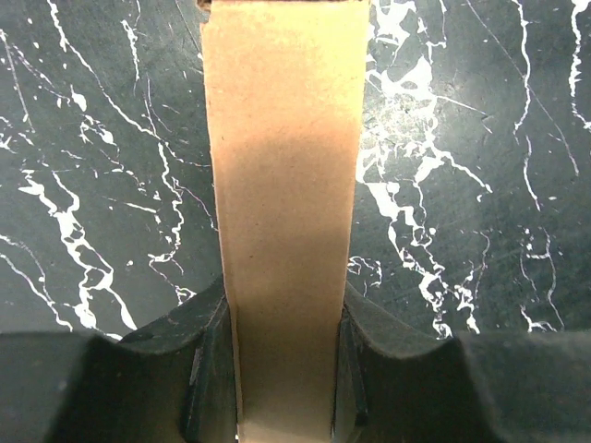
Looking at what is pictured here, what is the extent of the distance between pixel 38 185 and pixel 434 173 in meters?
0.237

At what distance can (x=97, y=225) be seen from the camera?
223 millimetres

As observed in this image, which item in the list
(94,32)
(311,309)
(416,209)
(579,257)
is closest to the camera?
(311,309)

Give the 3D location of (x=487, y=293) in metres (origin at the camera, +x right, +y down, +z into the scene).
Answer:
(0.146, 0.051, 0.264)

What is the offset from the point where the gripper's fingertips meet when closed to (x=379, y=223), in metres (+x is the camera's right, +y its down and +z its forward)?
(0.060, -0.019, 0.085)

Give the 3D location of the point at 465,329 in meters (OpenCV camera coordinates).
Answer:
(0.137, 0.081, 0.278)

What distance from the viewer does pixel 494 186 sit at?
227 mm

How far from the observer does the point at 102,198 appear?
0.709ft

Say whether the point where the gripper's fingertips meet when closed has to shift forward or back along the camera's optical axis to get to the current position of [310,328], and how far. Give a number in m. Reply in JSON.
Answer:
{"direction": "back", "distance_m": 0.050}

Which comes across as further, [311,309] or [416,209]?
[416,209]

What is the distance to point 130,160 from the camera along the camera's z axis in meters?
0.207

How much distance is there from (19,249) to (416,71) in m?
0.262

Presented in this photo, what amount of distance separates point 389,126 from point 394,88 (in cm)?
2.1

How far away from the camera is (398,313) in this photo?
9.0 cm

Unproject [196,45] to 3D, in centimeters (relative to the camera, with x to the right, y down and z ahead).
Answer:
(-4.7, -9.1, 18.3)

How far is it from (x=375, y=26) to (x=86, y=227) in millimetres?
203

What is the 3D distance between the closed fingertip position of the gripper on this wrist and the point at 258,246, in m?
0.063

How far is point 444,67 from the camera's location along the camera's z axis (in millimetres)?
194

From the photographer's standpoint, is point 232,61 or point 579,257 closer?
point 232,61

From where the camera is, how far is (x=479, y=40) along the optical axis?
0.621 feet

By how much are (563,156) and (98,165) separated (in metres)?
0.280

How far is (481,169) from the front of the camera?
8.71 inches

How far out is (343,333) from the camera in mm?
98

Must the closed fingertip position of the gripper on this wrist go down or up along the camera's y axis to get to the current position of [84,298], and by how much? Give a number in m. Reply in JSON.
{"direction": "down", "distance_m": 0.032}

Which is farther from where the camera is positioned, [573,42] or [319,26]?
[573,42]

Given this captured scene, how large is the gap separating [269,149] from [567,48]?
0.689 ft

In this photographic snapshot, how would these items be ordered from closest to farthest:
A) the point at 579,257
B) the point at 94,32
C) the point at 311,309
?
1. the point at 311,309
2. the point at 94,32
3. the point at 579,257
